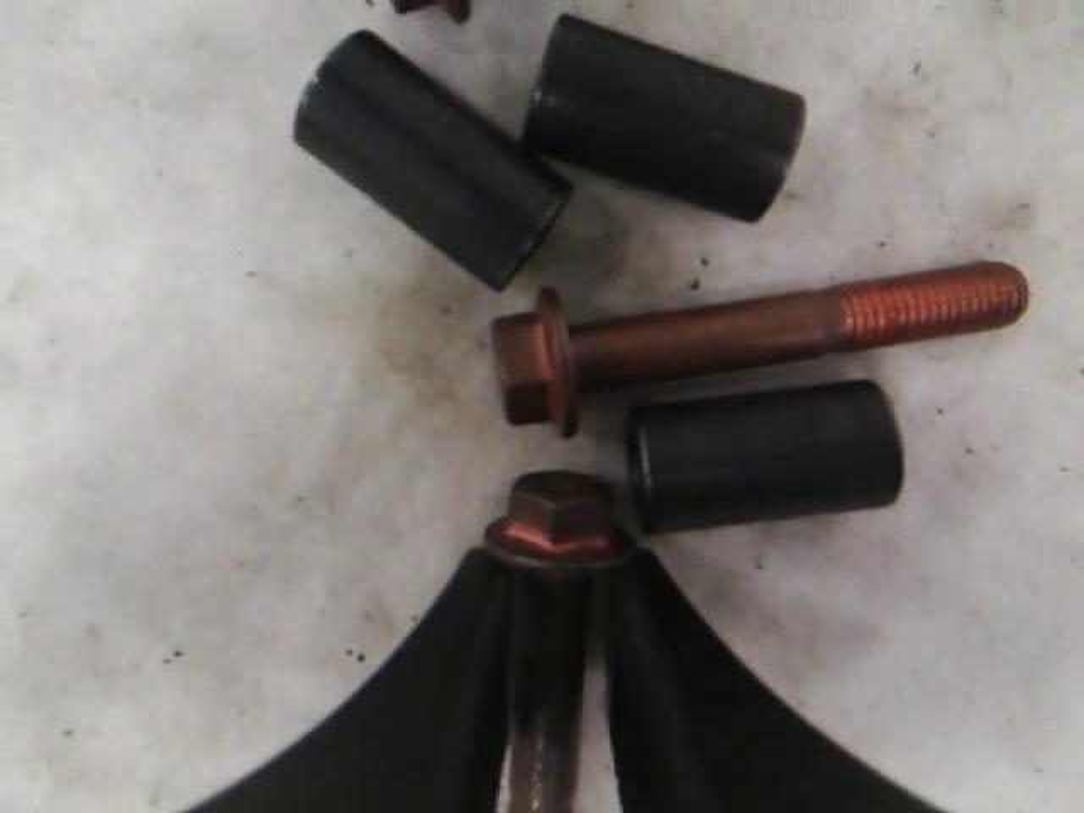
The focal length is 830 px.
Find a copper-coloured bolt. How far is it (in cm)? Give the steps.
Position in the image: (558, 517)
Endpoints: (554, 471), (577, 780)
Apparent size = √((577 − 554)² + (780 − 471)²) = 310 px
Physical size ≈ 4.3 cm
Depth = focal length × physical size ÷ apparent size = 830 × 4.3 ÷ 310 = 11.5 cm
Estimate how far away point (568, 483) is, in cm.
11.2
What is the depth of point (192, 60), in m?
0.12
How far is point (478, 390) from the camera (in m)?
0.12
